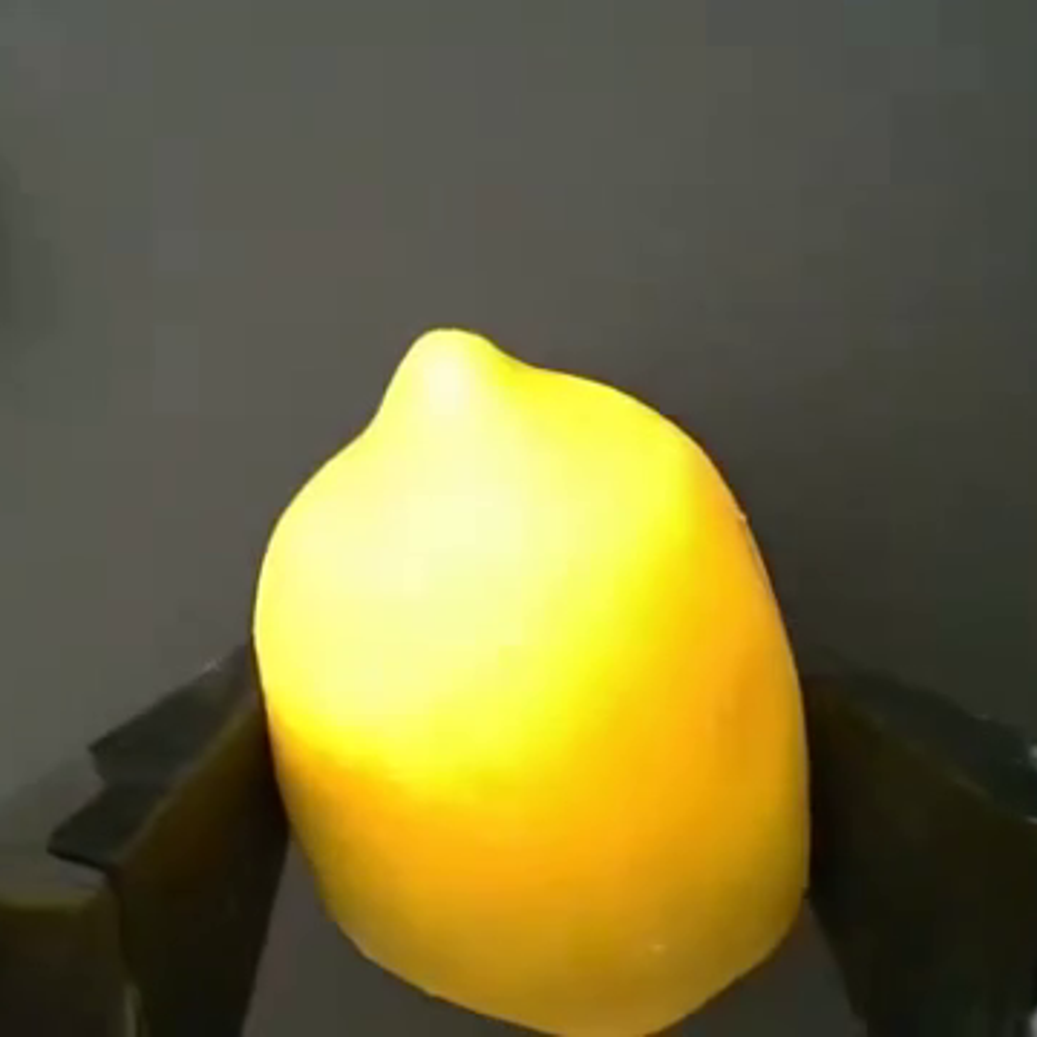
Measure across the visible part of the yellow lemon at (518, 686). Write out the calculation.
True size ≈ 4.8 cm
Endpoints: (273, 729), (784, 641)
Apparent size = √((784 - 273)² + (729 - 641)²) = 519 px
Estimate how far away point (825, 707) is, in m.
0.088
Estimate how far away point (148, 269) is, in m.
0.180
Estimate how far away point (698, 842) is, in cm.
7.9
